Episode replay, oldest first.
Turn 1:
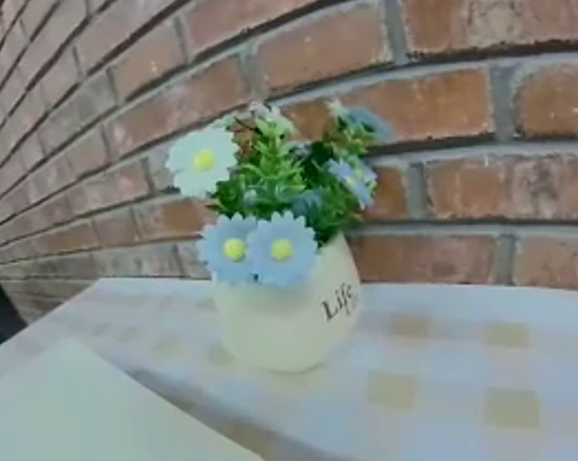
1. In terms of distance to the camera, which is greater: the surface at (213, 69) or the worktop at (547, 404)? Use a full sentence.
Measured from the camera, the farther of the surface at (213, 69) and the worktop at (547, 404) is the surface at (213, 69).
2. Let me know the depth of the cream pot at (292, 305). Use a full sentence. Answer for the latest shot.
The distance from the camera to the cream pot at (292, 305) is 21.9 cm.
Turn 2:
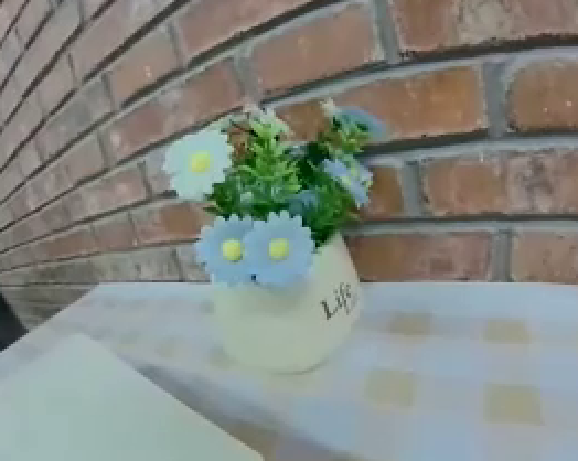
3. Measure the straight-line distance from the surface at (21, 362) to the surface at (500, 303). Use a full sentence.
As the crow flies, the surface at (21, 362) to the surface at (500, 303) is 58.3 cm.
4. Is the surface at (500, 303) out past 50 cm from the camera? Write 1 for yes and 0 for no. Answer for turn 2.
0
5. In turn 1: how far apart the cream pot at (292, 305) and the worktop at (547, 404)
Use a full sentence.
The worktop at (547, 404) lies at a distance from the cream pot at (292, 305) of about 16.8 cm.
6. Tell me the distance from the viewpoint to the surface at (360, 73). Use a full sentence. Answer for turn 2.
Looking through the camera, the surface at (360, 73) is about 25.4 cm away.
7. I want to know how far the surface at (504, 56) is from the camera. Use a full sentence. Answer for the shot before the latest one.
The estimated depth of the surface at (504, 56) from the camera is 20.3 cm.
